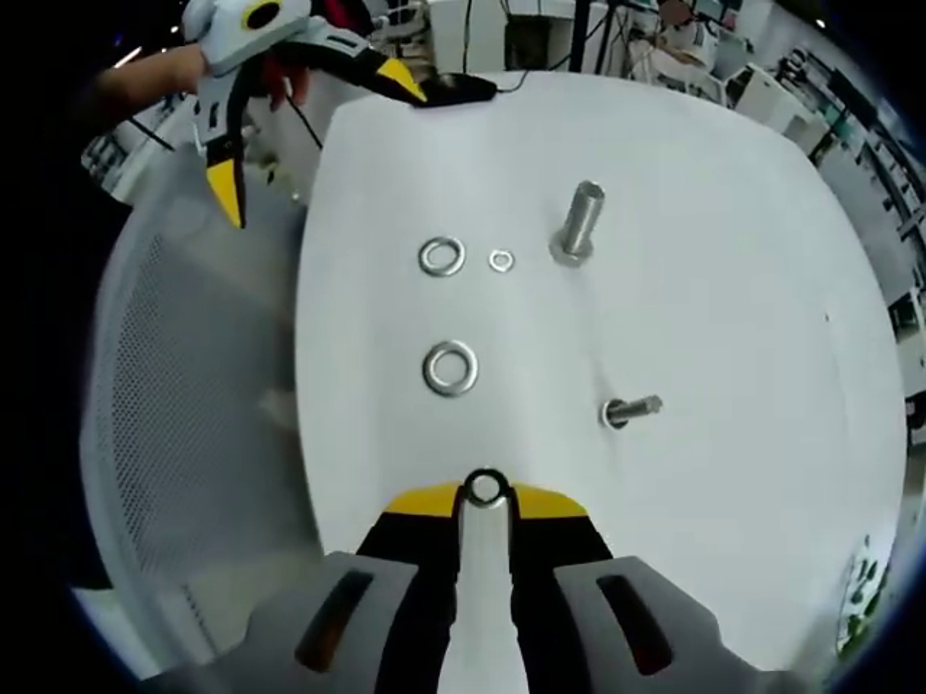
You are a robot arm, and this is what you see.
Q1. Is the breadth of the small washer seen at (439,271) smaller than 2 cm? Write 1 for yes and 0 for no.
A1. 0

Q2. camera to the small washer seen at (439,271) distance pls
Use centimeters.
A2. 21.9 cm from the camera.

